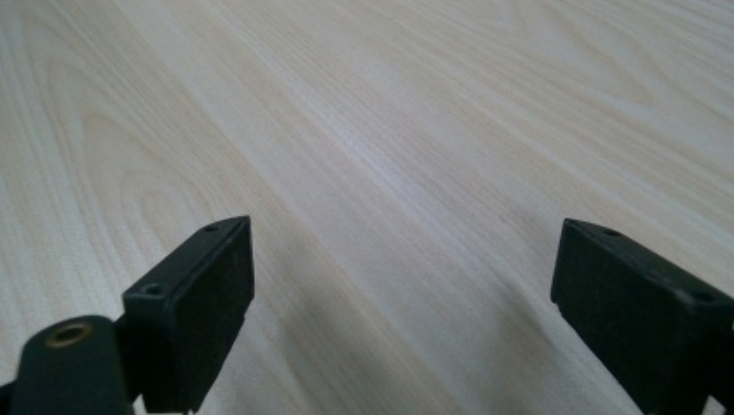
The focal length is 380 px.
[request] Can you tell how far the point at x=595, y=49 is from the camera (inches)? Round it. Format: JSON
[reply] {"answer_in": 6}
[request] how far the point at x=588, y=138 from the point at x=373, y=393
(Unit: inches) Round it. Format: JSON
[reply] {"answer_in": 5}
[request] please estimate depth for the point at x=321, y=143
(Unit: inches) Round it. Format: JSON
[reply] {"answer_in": 6}
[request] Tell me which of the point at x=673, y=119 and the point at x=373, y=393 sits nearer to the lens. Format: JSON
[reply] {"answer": "point at x=373, y=393"}
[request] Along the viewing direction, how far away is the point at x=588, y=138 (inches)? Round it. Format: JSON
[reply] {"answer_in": 5}
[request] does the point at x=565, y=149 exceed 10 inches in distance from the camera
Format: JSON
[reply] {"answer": false}
